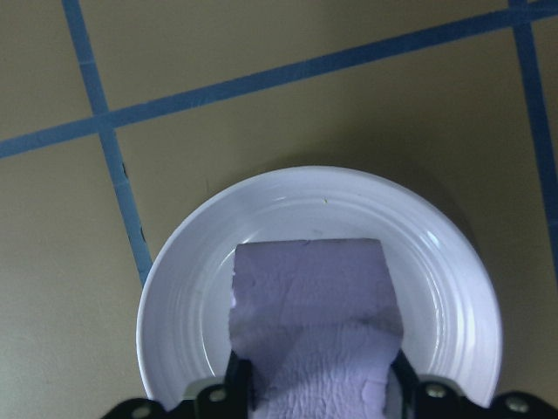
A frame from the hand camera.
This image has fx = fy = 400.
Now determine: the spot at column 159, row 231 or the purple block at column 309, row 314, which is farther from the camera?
The spot at column 159, row 231 is further away.
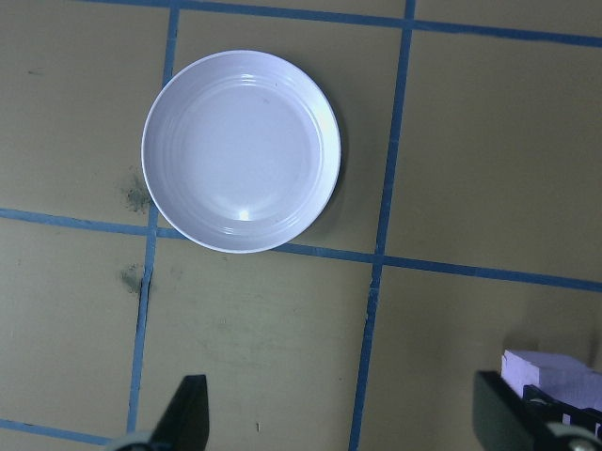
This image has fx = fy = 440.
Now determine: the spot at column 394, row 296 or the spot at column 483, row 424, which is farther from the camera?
The spot at column 394, row 296 is further away.
